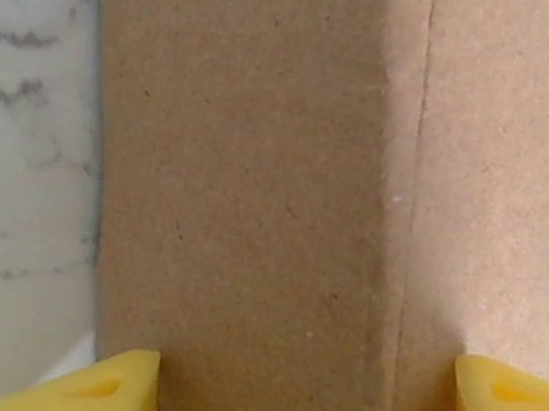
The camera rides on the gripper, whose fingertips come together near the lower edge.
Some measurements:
gripper axis vs the cardboard at 437,36: inside 3 cm?
A) Yes B) No
-> B
